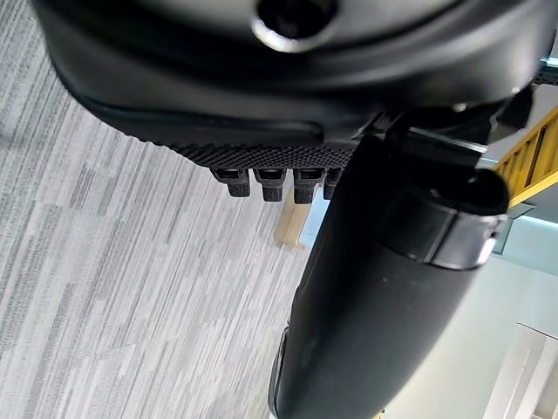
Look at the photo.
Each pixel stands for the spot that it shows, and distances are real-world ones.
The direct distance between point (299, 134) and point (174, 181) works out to 97.8 cm.
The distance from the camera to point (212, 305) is 146.3 cm.
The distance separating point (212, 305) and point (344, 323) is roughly 152.8 cm.
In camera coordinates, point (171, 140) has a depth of 7.0 cm.
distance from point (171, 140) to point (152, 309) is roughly 114.3 cm
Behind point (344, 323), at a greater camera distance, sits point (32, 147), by 47.8 cm.
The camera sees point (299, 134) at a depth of 6.1 cm.
